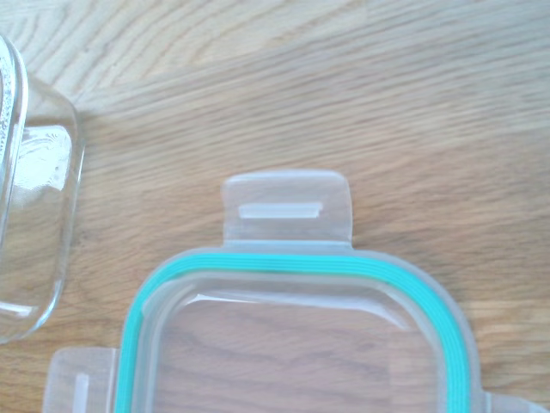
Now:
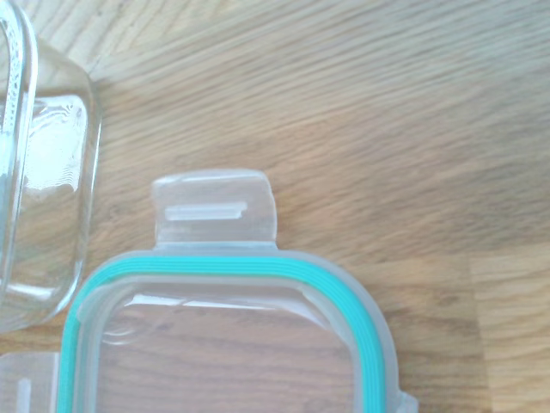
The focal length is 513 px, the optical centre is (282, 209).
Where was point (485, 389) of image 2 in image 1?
out of view
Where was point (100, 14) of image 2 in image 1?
[86, 50]
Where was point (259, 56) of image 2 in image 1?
[227, 106]
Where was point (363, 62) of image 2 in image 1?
[316, 122]
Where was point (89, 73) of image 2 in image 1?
[74, 104]
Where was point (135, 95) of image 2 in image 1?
[112, 130]
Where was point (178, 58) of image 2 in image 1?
[154, 100]
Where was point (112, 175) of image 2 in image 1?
[85, 202]
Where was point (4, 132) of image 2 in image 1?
out of view
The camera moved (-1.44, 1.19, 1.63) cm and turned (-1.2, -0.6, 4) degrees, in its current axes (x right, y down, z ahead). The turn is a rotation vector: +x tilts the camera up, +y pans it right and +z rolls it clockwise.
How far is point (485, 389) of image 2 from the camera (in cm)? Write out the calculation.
Match in image 1: out of view, so can't triangulate
Estimated depth ≈ 14.3 cm
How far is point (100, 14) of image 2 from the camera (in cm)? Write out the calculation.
Match in image 1: (86, 50)
Lens distortion: small
With the camera's turn undone = (86, 50) rotated by (1.2, 0.6, -4) degrees = (80, 53)
Parallax in y = 53 − 14 = 39 px
Pixels from centre = 53 − 209 = -156 px
Depth = (focal length × move down − pixels from centre × move ahead) / parallax = (513 × 1.19 − (-156) × 1.63) / 39 = (610.47 − (-254.28)) / 39 = 864.75 / 39 = 22.2 cm
